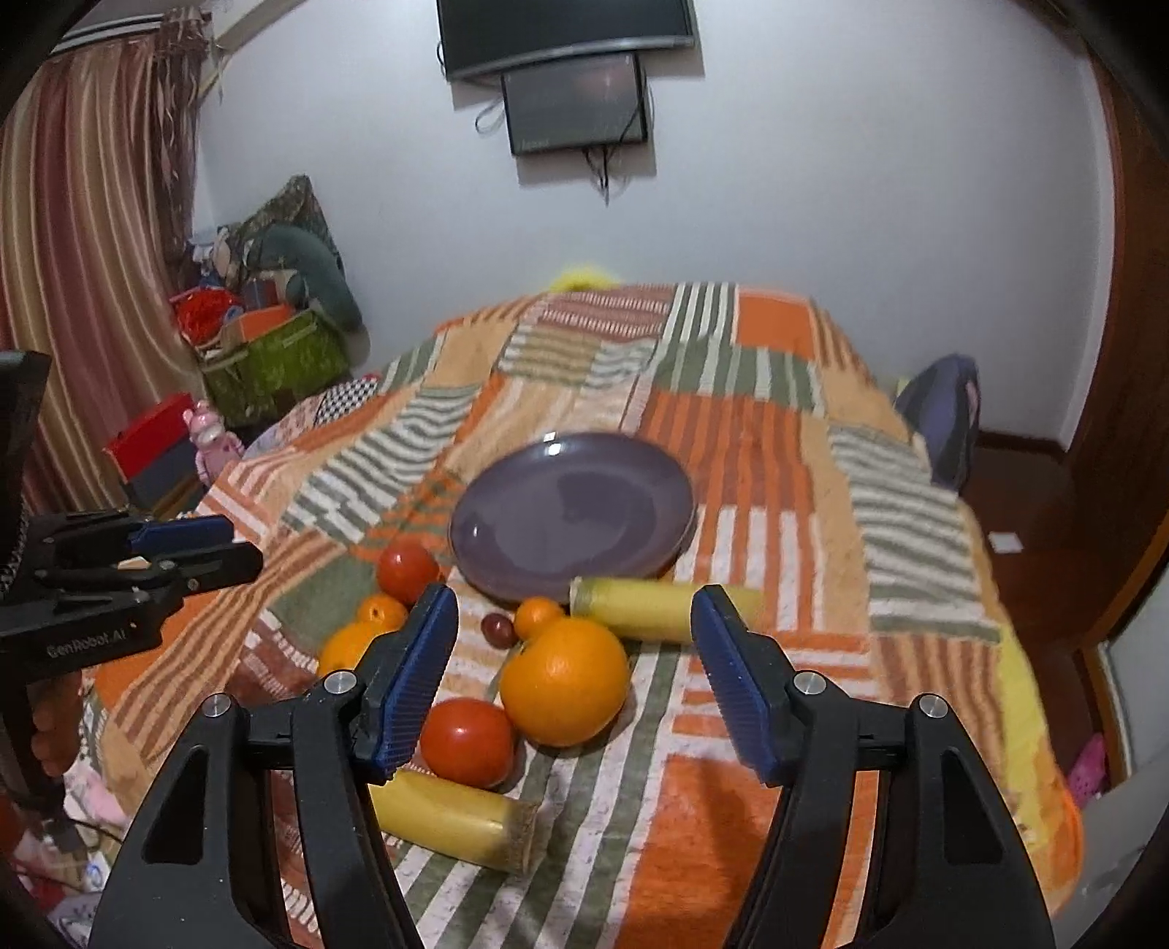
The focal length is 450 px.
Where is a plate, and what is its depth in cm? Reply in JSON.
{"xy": [562, 509], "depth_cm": 36.9}
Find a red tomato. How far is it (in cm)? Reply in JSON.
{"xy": [468, 739], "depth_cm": 18.0}
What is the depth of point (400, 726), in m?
0.068
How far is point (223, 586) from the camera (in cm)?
14.1
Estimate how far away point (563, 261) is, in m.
1.296
